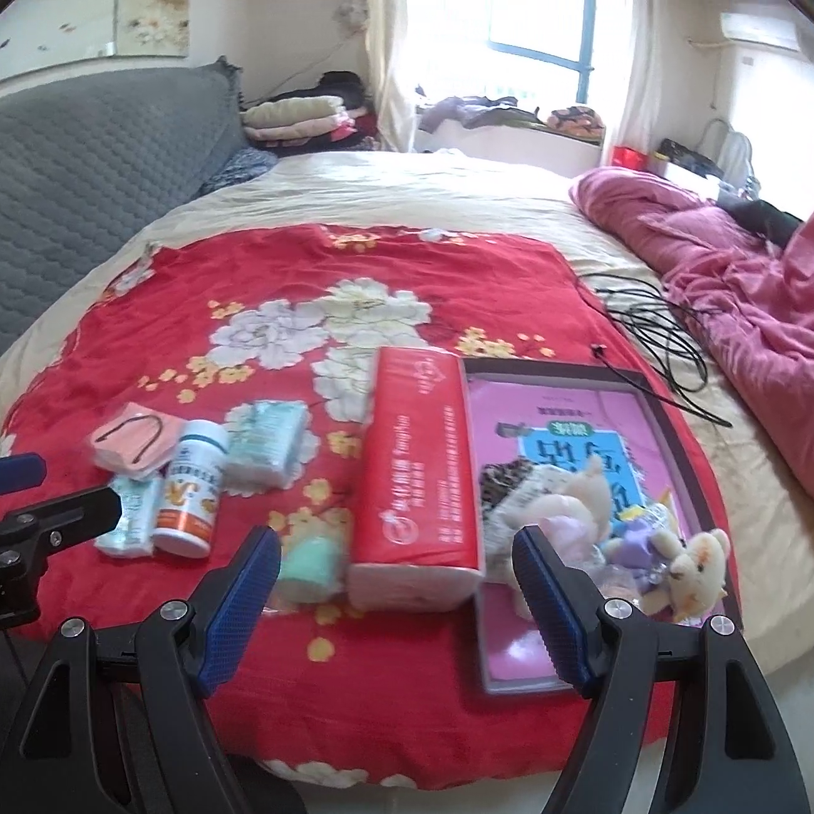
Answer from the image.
- If the red tissue pack were spun around to face directly toward the white bottle at [188, 494], which side of the picture would it be facing, left or right?
- left
- Copying the photo's arrangement of the white bottle at [188, 494] and the red tissue pack onto a shelf, which side would the red tissue pack occupy, left or right?
- right
